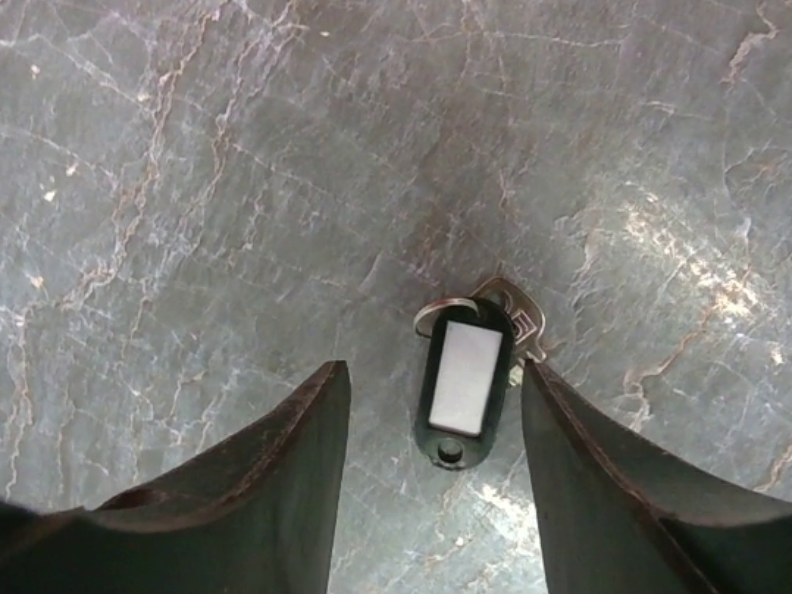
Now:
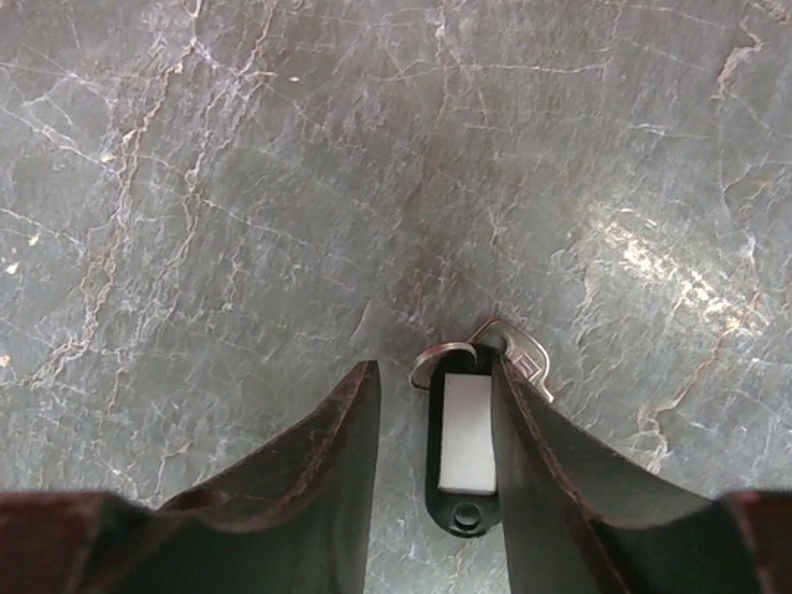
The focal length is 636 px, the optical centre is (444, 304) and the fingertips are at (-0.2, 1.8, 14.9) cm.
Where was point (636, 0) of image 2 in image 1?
out of view
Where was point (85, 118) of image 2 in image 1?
[125, 57]
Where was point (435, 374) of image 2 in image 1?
[437, 324]
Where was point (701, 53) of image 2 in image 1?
[716, 36]
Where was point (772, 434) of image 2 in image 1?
[748, 406]
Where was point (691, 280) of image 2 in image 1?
[686, 254]
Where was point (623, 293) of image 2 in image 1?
[620, 262]
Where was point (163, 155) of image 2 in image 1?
[197, 98]
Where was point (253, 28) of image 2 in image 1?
out of view
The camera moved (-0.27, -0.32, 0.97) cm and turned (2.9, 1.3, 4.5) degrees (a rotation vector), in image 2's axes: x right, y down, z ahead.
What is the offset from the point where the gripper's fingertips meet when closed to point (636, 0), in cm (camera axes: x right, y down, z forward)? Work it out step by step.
Same point in image 1: out of view, so can't triangulate
Depth by eye ≈ 14.6 cm
Right of the camera = (x − centre x) × depth ÷ focal length = (636 − 444) × 14.6 ÷ 636 = 4.4 cm
Down from the camera = (y − centre y) × depth ÷ focal length = (0 − 304) × 14.6 ÷ 636 = -7.0 cm
From the fingertips = (right, down, depth) − fingertips = (4.4, -7.0, 14.6) − (-0.2, 1.8, 14.9) = (4.6, -8.8, -0.3) cm
Would closing now pinch that exact spot? no
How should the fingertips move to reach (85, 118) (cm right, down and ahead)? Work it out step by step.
Same point in image 1: (125, 57)
Lens distortion: small
Without the rotation = (125, 57) rotated by (-2.9, -1.3, -4.5) degrees = (95, 117)
Disparity in x = 95 − 85 = 10 px
Pixels from centre = 95 − 444 = -349 px
Depth = (focal length × move right − pixels from centre × move ahead) ÷ disparity = (636 × (-0.27) − (-349) × 0.97) ÷ 10 = (-171.72 − (-338.53)) ÷ 10 = 166.81 ÷ 10 = 16.7 cm
Right of the camera = (x − centre x) × depth ÷ focal length = (85 − 444) × 16.7 ÷ 636 = -9.4 cm
Down from the camera = (y − centre y) × depth ÷ focal length = (118 − 304) × 16.7 ÷ 636 = -4.9 cm
From the fingertips = (right, down, depth) − fingertips = (-9.4, -4.9, 16.7) − (-0.2, 1.8, 14.9) = (-9.2, -6.7, 1.8) cm
Would closing now pinch that exact spot? no
